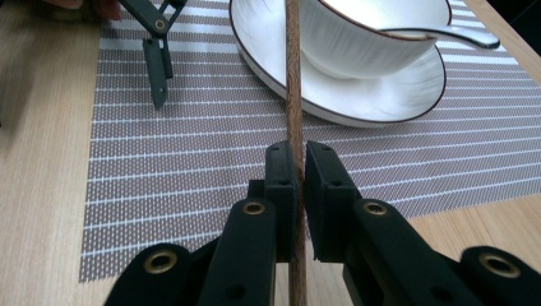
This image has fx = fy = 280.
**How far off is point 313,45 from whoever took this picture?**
181 mm

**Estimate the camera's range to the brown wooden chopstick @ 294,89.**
115 mm

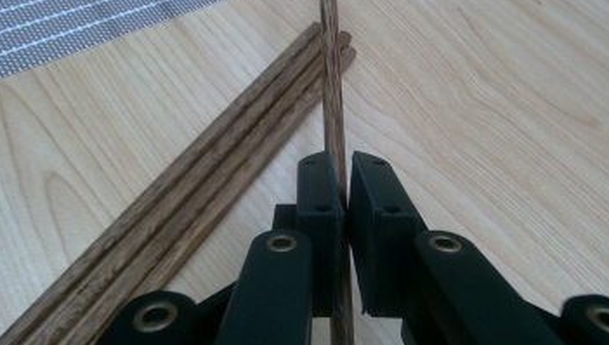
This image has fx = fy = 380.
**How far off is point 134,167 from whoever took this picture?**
144 mm

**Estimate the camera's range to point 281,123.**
159 mm

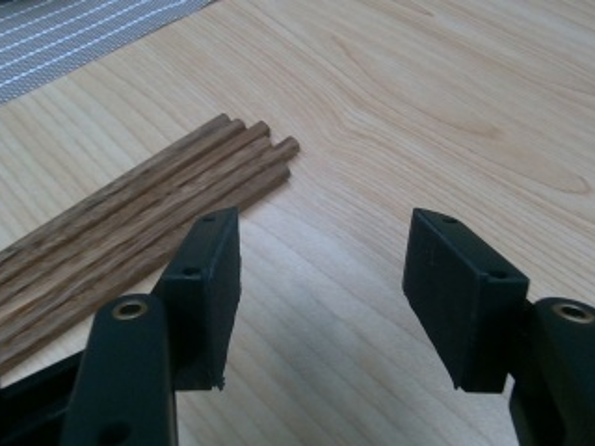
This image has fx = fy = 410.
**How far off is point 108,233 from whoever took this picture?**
141 mm

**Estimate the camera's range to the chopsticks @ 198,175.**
155 mm

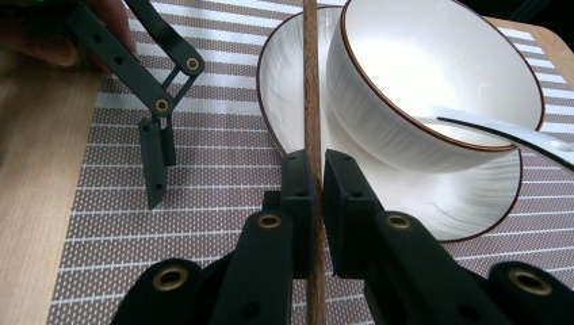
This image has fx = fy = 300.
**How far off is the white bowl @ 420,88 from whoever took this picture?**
188 mm

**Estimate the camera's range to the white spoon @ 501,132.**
130 mm

